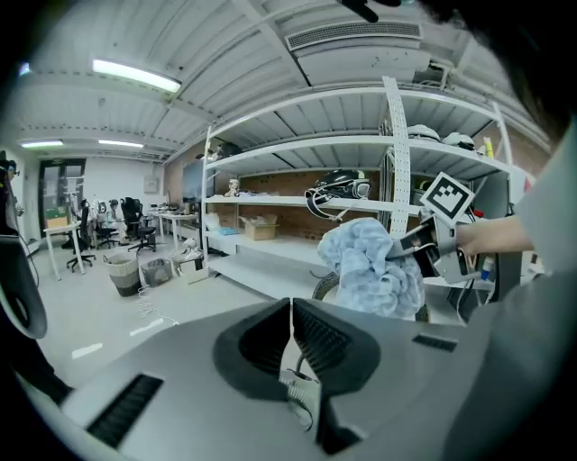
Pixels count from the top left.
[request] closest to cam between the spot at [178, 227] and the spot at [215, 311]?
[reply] The spot at [215, 311].
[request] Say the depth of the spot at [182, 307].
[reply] 1.02 meters.
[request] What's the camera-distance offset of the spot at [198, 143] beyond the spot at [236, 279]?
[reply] 1.23 meters.
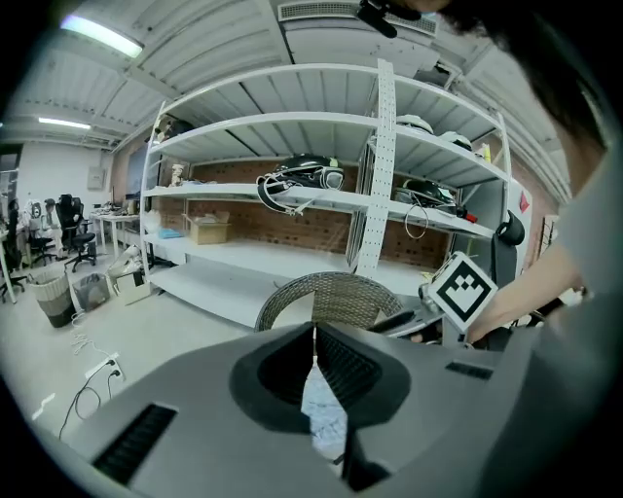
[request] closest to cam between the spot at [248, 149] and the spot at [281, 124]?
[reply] The spot at [281, 124].
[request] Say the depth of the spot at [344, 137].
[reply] 0.80 meters.
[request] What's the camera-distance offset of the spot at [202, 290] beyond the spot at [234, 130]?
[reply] 0.37 meters.
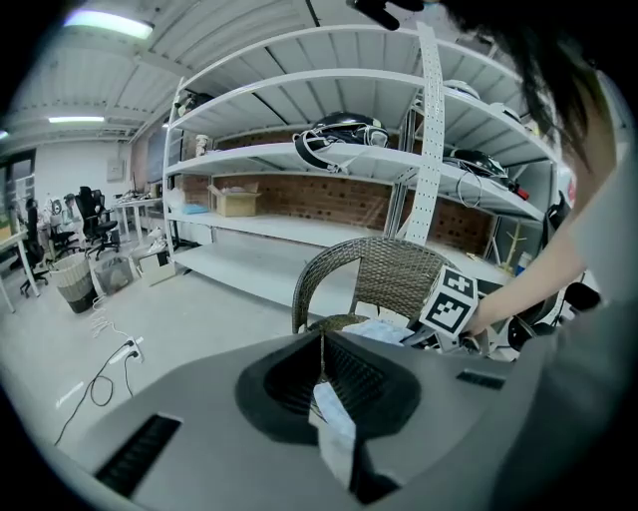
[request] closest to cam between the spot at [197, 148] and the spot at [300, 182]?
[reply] The spot at [197, 148].
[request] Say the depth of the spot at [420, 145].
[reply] 0.92 meters.
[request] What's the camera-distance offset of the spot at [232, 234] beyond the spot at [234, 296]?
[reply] 0.56 meters.
